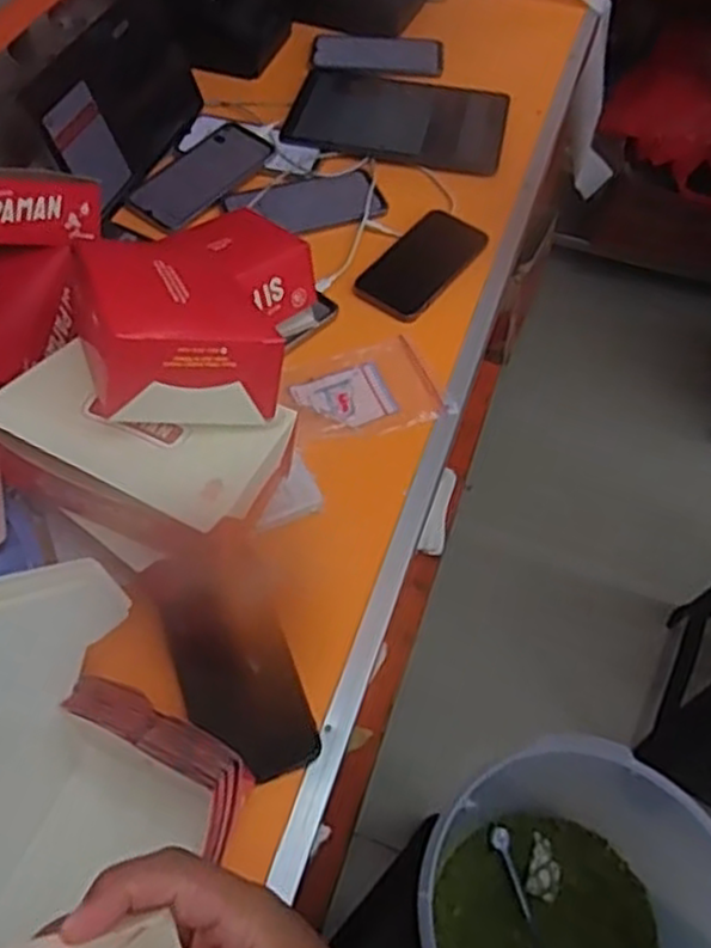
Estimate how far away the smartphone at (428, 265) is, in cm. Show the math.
Edges: (377, 307), (464, 221)
Physical size parallel to the image plane ≈ 12.4 cm
Apparent size = √((464 - 377)² + (307 - 221)²) = 122 px
Focal length ≈ 870 px
Distance from the camera = focal length · physical size / apparent size = 870 · 12.4 / 122 = 88.4 cm
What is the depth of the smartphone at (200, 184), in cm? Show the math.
Edges: (144, 218), (258, 135)
Physical size parallel to the image plane ≈ 15.9 cm
Apparent size = √((258 - 144)² + (218 - 135)²) = 141 px
Distance from the camera = focal length · physical size / apparent size = 870 · 15.9 / 141 = 98.1 cm
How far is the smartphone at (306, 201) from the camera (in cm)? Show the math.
Edges: (225, 211), (370, 177)
Physical size parallel to the image plane ≈ 16.2 cm
Apparent size = √((370 - 225)² + (211 - 177)²) = 149 px
Distance from the camera = focal length · physical size / apparent size = 870 · 16.2 / 149 = 94.6 cm
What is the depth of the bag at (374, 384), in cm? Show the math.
Edges: (296, 435), (440, 394)
Physical size parallel to the image plane ≈ 13.6 cm
Apparent size = √((440 - 296)² + (435 - 394)²) = 150 px
Distance from the camera = focal length · physical size / apparent size = 870 · 13.6 / 150 = 78.9 cm
